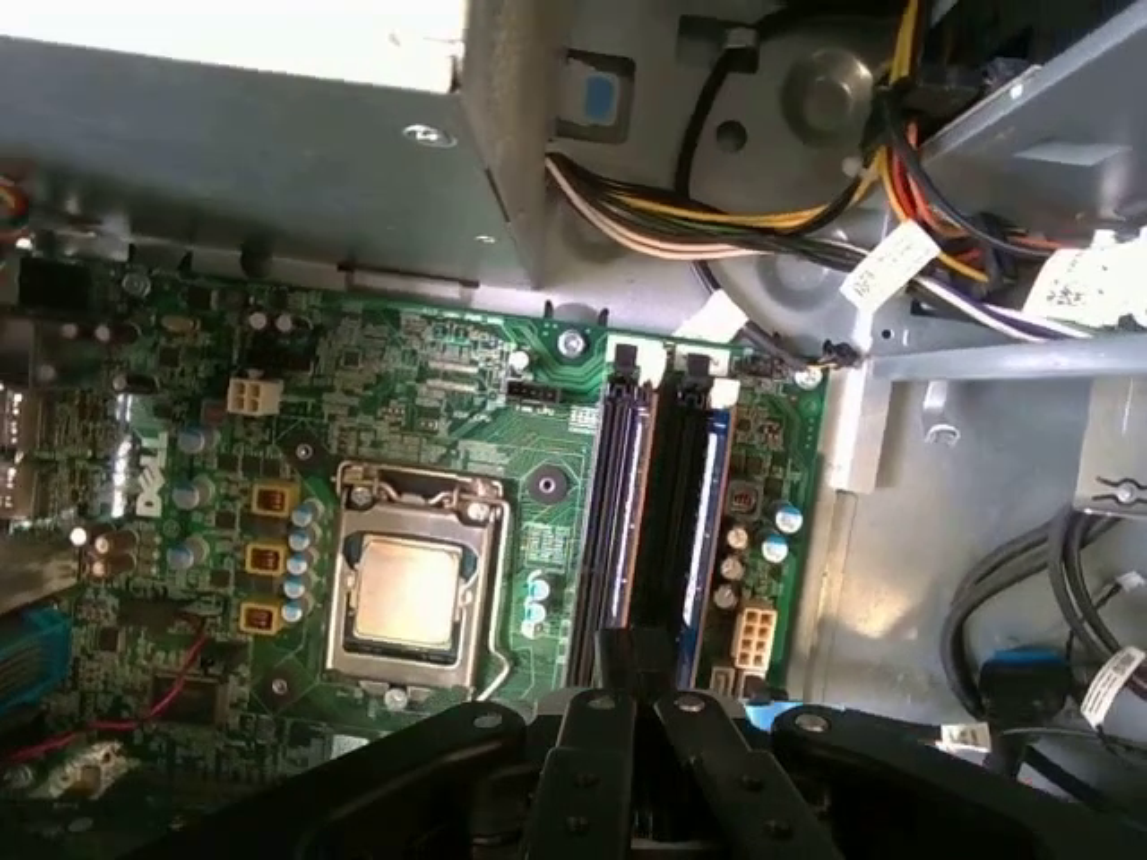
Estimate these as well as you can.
compared to the green motherboard located at (x=212, y=425), the processor socket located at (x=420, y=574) is more to the right in this shot.
In image terms, the vertical direction the green motherboard located at (x=212, y=425) must move to reach the processor socket is down.
